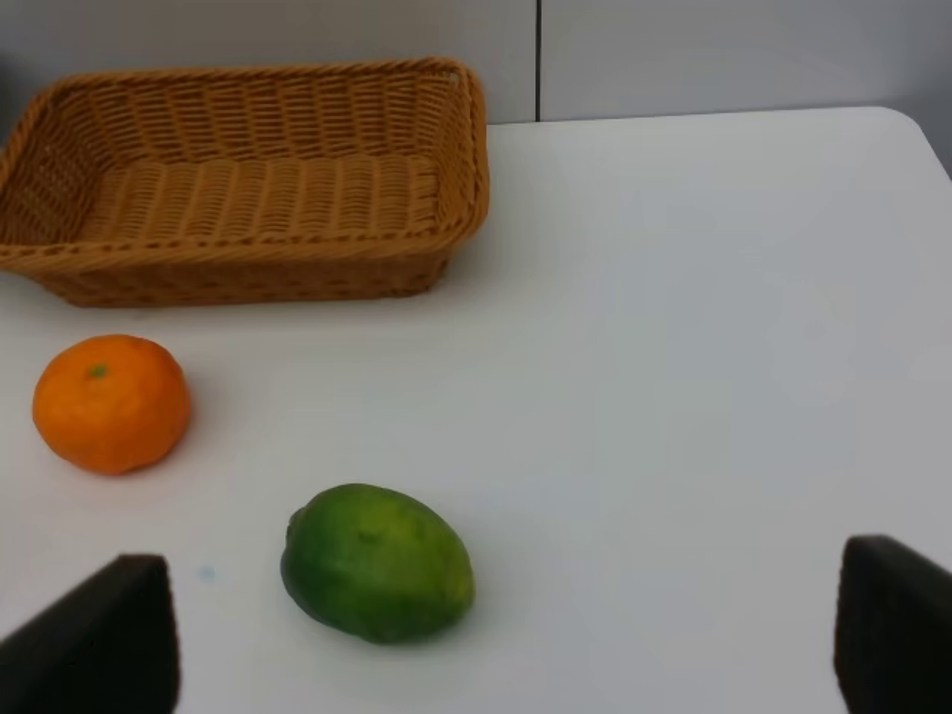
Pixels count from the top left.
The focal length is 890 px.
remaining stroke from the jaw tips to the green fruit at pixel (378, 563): 204 mm
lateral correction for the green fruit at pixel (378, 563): Left
